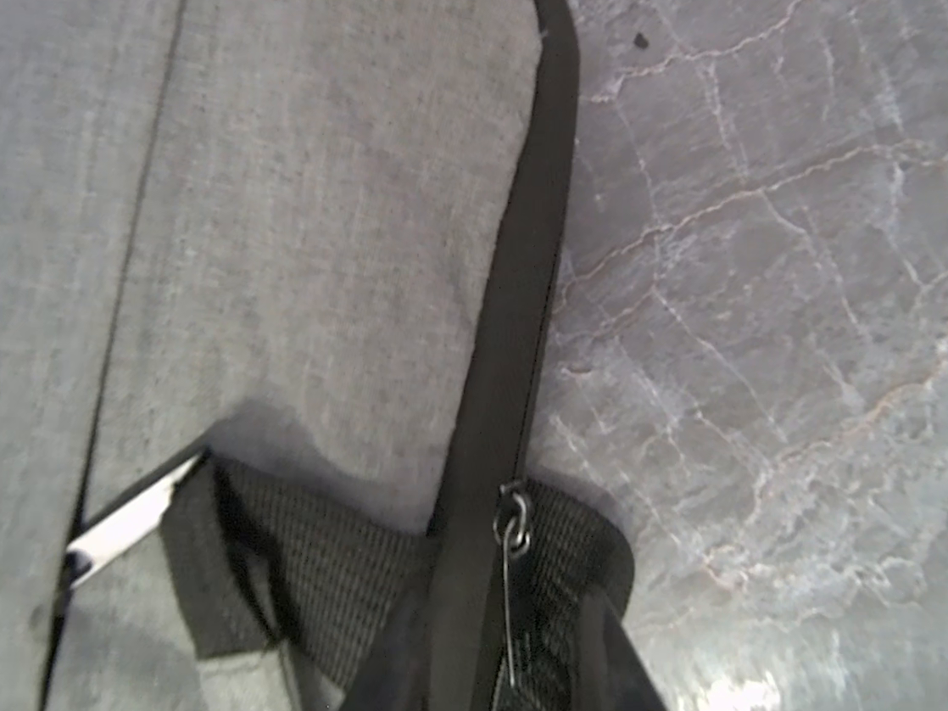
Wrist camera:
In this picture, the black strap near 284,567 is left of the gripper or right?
left
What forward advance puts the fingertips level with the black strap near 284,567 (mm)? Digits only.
21
